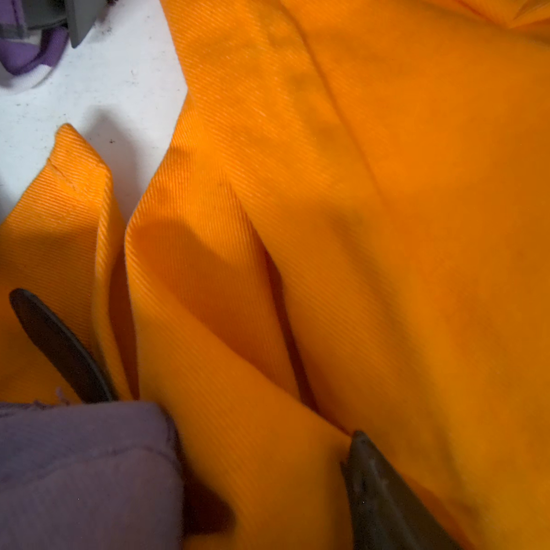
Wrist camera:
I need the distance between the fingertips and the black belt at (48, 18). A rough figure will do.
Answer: Roughly 17 centimeters.
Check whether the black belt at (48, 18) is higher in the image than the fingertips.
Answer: Yes.
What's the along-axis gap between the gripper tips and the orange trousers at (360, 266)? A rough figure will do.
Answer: Roughly 2 centimeters.
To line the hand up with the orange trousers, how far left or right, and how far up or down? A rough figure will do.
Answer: Right: 3 centimeters, then up: 5 centimeters.
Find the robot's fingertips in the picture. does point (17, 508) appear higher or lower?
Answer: Lower.
